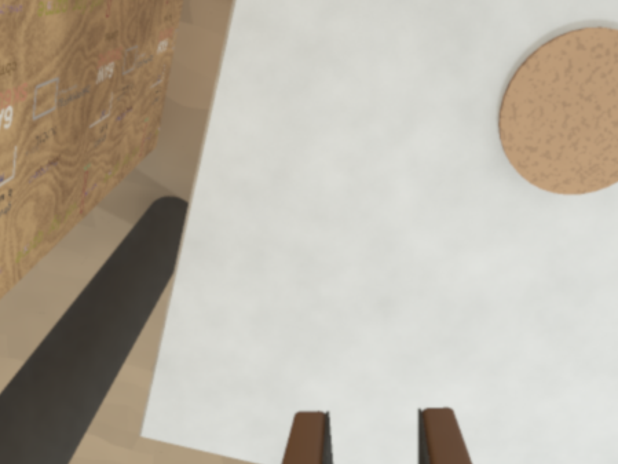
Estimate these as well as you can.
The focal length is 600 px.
[request] What's the depth to the surface at (13, 39)? Measure in metres. Just the number.
[reply] 0.450
[request] What's the depth to the coaster at (584, 110)? Measure in metres. Just the number.
[reply] 0.325
[request] What's the depth to the surface at (40, 127)? Measure in metres. Just the number.
[reply] 0.539
[request] What's the depth to the surface at (549, 163)? Measure in metres. Just the number.
[reply] 0.338
[request] What's the depth to the surface at (555, 350)? Measure in metres. Just the number.
[reply] 0.394
[request] What's the depth to the surface at (432, 351)? Measure in metres. Just the number.
[reply] 0.400
[request] Would you say the surface at (511, 376) lies more than 0.6 m from where the camera is? Return a boolean.
[reply] false
